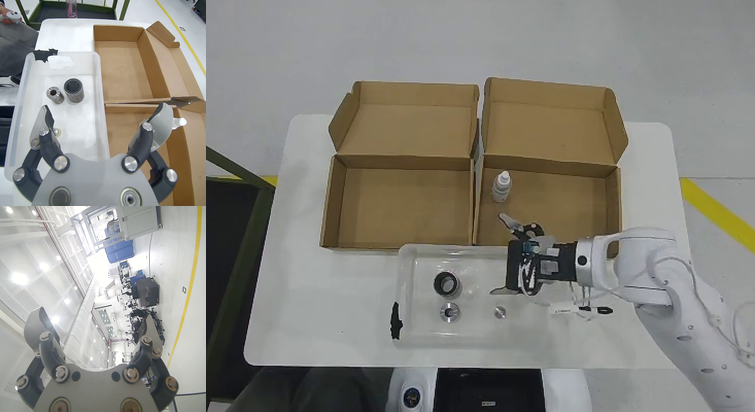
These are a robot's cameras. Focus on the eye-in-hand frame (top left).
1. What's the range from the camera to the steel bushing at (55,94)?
27.4 centimetres.
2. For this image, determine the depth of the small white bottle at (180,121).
17.4 centimetres.
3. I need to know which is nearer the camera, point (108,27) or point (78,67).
Point (78,67).
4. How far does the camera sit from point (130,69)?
37.3 centimetres.
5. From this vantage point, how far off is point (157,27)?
36.9 centimetres.
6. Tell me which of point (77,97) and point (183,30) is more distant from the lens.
Point (183,30).
